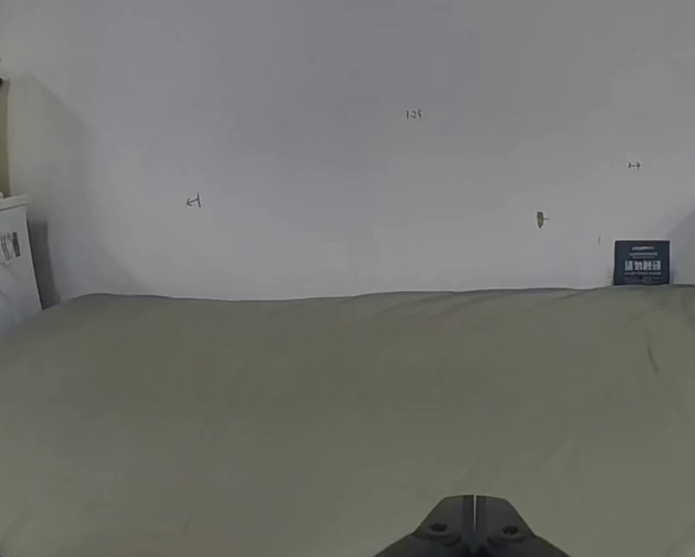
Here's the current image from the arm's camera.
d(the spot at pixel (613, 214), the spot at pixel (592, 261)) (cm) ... 14.4
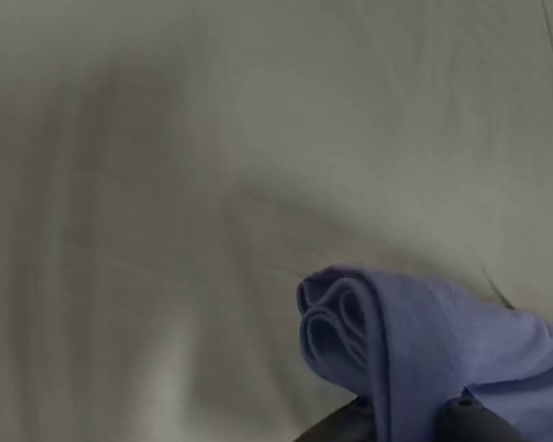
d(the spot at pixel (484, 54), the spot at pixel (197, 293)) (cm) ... 30.5
